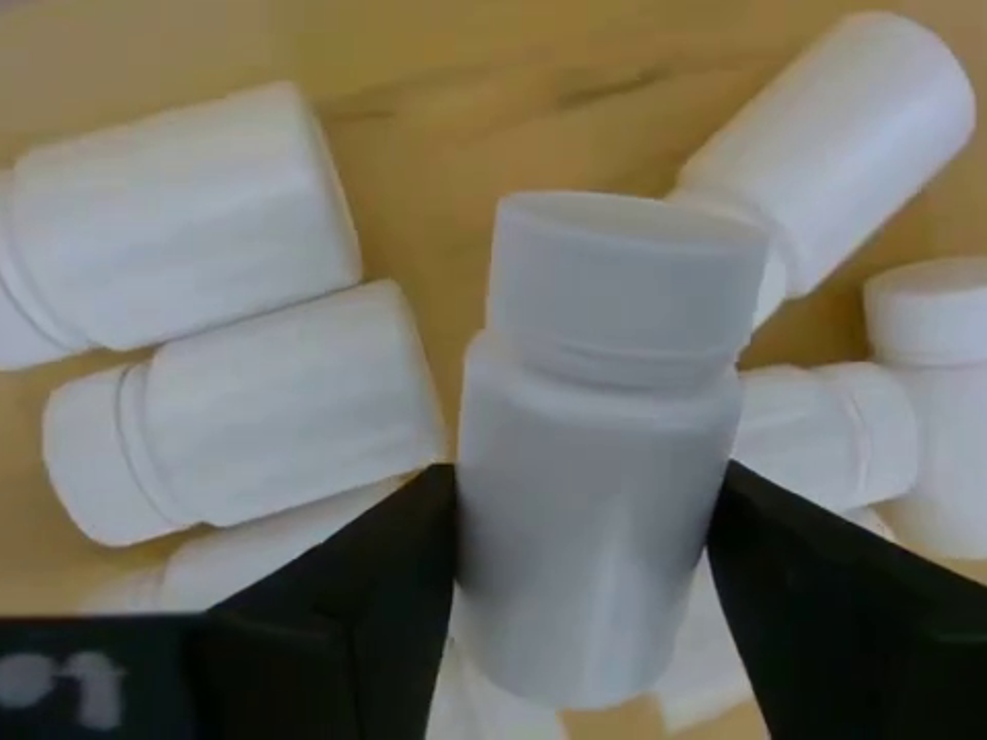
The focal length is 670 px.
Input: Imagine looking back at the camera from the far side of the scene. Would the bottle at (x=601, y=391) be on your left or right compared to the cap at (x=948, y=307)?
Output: right
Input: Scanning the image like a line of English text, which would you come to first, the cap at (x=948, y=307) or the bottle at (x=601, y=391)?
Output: the bottle
